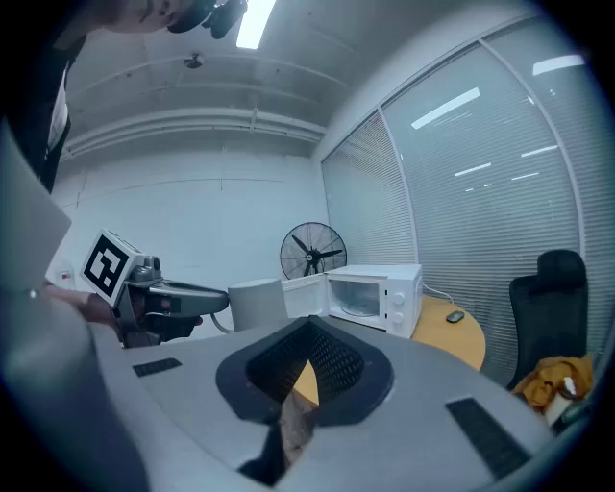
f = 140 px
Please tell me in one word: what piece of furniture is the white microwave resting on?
Table
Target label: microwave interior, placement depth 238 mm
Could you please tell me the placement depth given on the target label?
The placement depth given is 238 mm.
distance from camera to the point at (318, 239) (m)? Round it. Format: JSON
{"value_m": 1.6}
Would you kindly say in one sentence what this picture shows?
The picture shows a wide-angle view from a gripper-mounted camera of a room with an open white microwave on a table, a black fan, a black chair and a person at the upper left.
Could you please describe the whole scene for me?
This is a fisheye view of a white-walled room, with grey gripper parts filling the foreground and a second hand-held device with a black-and-white square marker on the left. A white microwave with its door open sits on a round wooden table, with a black fan behind it. On the right are windowed panels with blinds and a black chair with a mustard-coloured cloth item on it, while part of a person is visible at the upper left.
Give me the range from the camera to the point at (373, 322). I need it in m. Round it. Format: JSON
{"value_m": 0.6}
